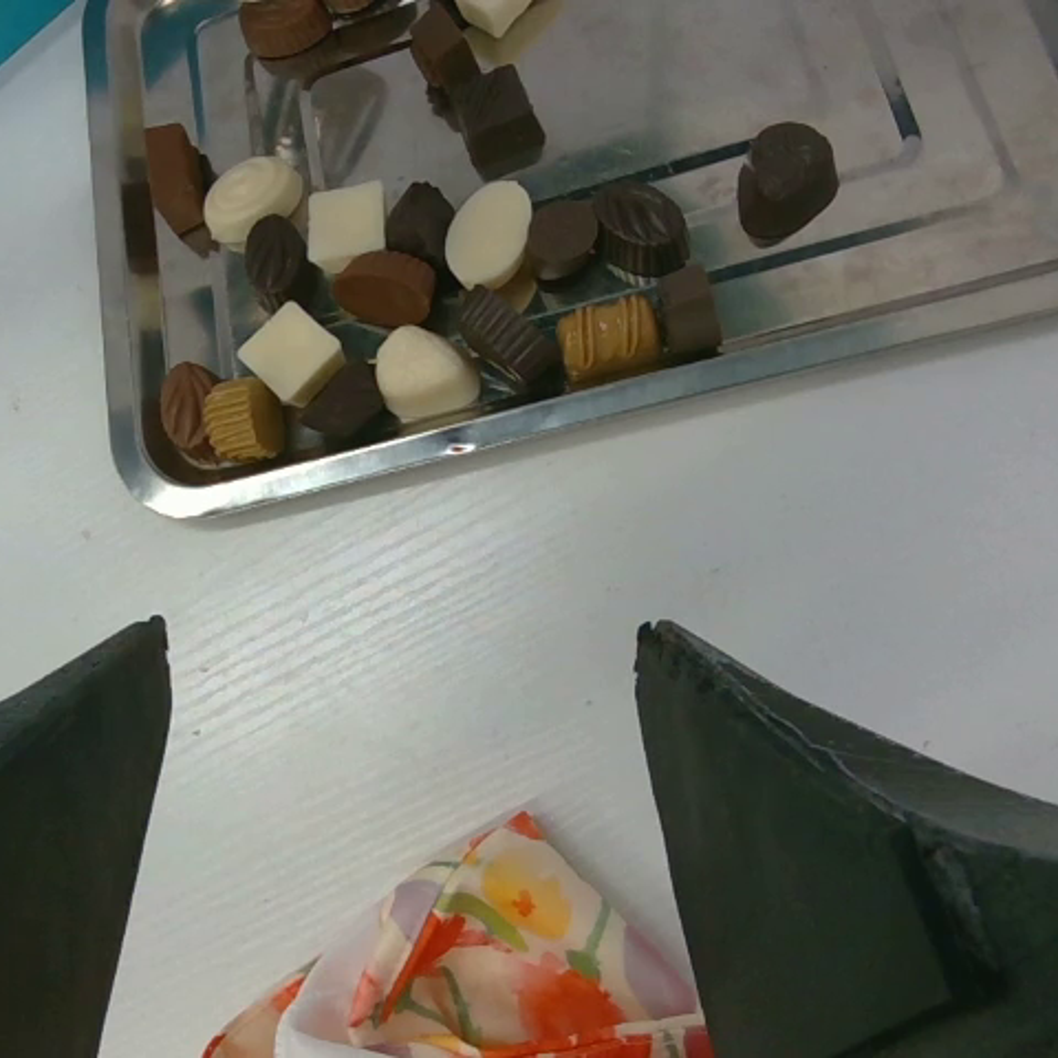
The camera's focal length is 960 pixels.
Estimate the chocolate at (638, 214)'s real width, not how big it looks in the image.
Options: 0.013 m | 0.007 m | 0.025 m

0.025 m

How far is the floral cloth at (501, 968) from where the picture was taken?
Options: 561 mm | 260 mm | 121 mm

260 mm

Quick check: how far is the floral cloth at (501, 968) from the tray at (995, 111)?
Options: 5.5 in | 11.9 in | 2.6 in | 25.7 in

11.9 in

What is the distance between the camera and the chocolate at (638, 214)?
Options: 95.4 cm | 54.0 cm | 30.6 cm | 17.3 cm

30.6 cm

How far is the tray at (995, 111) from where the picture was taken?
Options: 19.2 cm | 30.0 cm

30.0 cm

